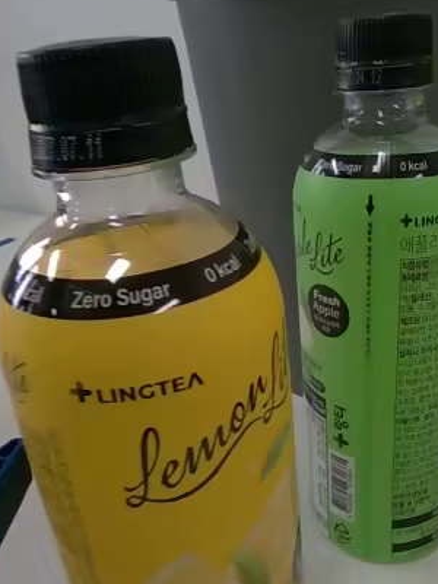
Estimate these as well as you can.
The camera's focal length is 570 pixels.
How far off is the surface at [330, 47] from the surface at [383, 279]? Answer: roughly 0.117 m
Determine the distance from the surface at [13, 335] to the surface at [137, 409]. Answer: 0.028 m
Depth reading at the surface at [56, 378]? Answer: It's roughly 0.104 m from the lens.
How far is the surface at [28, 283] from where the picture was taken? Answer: About 0.109 m from the camera.
